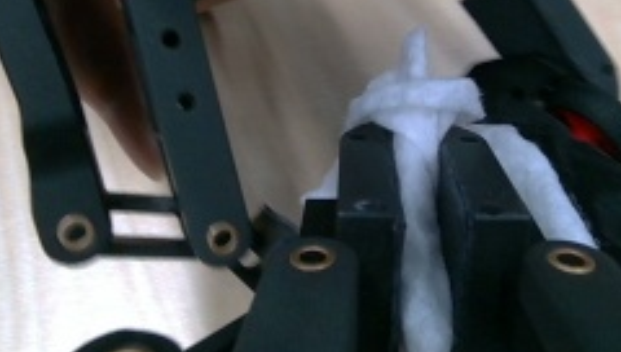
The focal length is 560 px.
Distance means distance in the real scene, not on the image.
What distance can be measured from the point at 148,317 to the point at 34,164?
6.3 centimetres

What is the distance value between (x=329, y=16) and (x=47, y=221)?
0.404 feet

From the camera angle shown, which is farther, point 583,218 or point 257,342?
point 583,218

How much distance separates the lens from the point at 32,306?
14.2 cm

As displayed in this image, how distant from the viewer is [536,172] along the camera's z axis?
0.295ft

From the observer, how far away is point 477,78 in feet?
0.419

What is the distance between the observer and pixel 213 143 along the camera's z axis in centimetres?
9.4

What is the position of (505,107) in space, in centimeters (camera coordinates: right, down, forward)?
(4.4, -1.5, 12.2)

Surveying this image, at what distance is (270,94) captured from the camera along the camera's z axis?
0.170 metres

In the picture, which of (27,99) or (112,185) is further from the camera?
(112,185)

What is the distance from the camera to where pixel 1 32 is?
0.272ft

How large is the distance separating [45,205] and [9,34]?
0.026 metres

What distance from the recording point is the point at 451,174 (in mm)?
81

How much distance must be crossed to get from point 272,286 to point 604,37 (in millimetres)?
159

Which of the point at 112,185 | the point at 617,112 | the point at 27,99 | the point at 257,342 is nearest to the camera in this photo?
the point at 257,342

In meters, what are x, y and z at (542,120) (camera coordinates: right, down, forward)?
(0.050, -0.012, 0.118)

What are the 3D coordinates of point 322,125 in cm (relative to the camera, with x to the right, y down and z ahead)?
(0.4, -1.5, 16.4)

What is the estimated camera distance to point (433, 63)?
6.83 inches

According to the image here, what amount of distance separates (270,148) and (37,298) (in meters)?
0.068

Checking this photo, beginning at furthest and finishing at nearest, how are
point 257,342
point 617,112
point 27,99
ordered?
point 617,112
point 27,99
point 257,342

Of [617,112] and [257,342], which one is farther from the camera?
[617,112]

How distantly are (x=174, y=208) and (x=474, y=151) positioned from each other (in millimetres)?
50

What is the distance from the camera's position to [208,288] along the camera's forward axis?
0.141m
